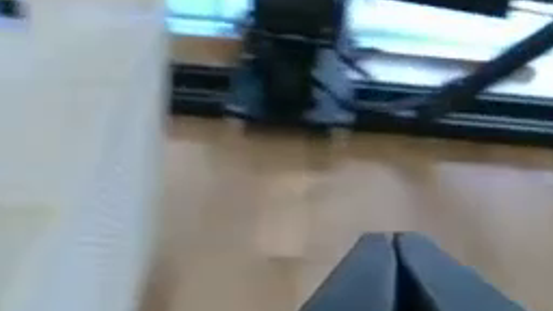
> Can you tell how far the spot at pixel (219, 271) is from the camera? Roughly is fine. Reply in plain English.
Around 56 cm.
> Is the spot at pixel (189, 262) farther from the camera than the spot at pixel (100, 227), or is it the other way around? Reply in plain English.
The spot at pixel (189, 262), it's more distant.
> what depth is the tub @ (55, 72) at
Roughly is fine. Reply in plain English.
I'd estimate 52 cm.
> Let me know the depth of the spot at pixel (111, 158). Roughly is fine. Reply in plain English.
About 36 cm from the camera.
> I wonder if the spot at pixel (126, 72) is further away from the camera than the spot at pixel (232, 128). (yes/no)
No.
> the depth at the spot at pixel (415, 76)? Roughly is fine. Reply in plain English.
81 cm, roughly.
